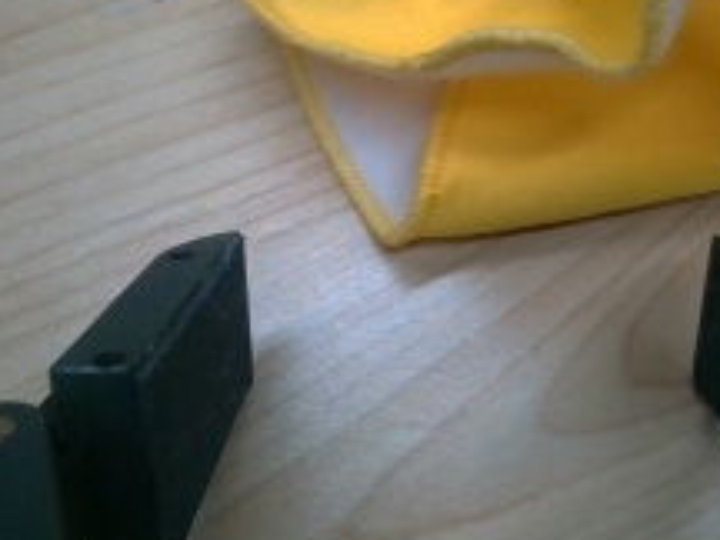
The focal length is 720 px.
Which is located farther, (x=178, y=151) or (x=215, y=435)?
(x=178, y=151)

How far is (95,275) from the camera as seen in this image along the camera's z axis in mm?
116

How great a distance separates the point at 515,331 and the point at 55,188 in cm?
8.0

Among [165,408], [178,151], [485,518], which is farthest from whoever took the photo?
[178,151]

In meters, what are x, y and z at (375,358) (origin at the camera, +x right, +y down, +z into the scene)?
(0.002, 0.013, 0.108)

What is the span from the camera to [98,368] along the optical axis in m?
0.064

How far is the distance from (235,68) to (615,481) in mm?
96

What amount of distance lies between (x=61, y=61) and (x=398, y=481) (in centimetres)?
9.8

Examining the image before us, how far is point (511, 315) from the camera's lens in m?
0.110

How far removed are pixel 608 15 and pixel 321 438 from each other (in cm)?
6.9

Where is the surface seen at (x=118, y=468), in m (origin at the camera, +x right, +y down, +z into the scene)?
(-0.022, 0.018, 0.066)

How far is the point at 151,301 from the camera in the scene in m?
0.076

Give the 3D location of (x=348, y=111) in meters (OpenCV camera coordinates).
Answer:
(-0.002, -0.028, 0.125)

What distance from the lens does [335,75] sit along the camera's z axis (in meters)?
0.127

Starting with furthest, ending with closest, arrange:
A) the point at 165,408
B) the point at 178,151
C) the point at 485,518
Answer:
the point at 178,151 → the point at 485,518 → the point at 165,408

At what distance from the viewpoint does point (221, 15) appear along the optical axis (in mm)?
141

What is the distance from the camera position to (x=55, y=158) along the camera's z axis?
0.415 feet

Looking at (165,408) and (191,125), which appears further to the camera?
(191,125)

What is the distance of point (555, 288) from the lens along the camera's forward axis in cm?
11.2

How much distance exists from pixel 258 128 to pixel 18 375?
0.180 ft

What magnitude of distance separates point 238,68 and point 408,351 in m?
0.063

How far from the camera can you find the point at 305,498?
100mm

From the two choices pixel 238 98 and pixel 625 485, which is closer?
pixel 625 485
